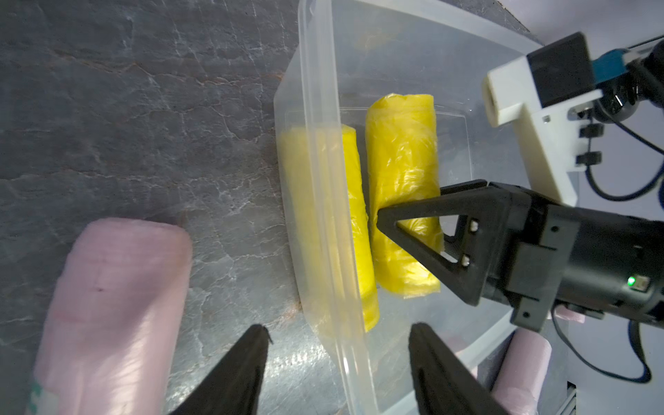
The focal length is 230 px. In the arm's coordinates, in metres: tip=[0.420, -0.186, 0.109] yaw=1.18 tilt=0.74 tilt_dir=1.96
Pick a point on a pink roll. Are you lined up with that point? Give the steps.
Pink roll: at (517, 388)
Spot straight below the gripper: (332, 335)
Gap right in the image: about 0.341 m
Gap up in the image: about -0.184 m
Image right, in the arm's axes = (cos(yaw), sin(yaw)) = (cos(1.18), sin(1.18)) = (0.381, 0.925)
Image up, in the arm's axes = (-sin(yaw), cos(yaw)) = (-0.925, 0.381)
Move = gap right * image right + gap up * image up = 0.341 * (0.381, 0.925) + (-0.184) * (-0.925, 0.381) = (0.300, 0.245) m
Target = tip + move = (0.420, -0.186) + (0.300, 0.245) = (0.720, 0.059) m
Length of the move = sqrt(0.300^2 + 0.245^2) = 0.387 m
Lined up (within 0.02 m)? 0.387 >= 0.02, so no
